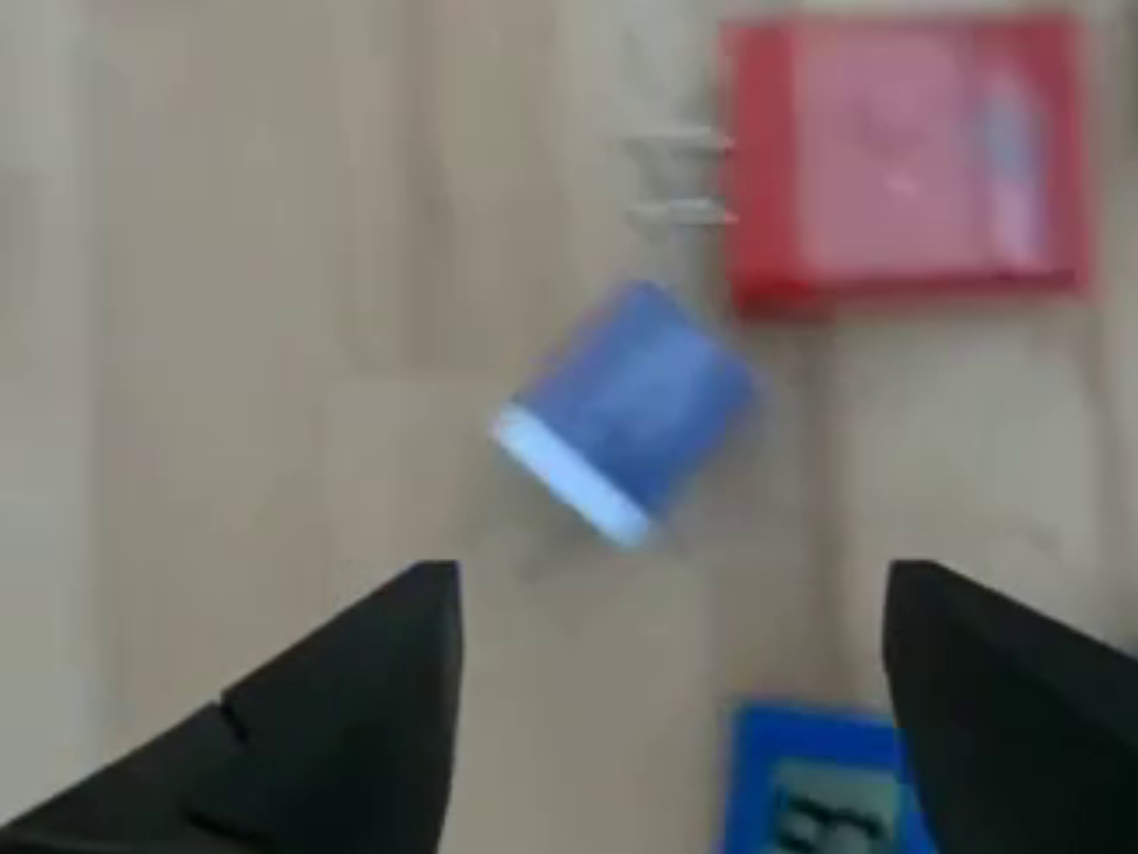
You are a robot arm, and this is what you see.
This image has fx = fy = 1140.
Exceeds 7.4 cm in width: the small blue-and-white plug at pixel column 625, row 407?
nope
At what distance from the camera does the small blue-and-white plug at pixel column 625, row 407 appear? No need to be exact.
roughly 17 cm
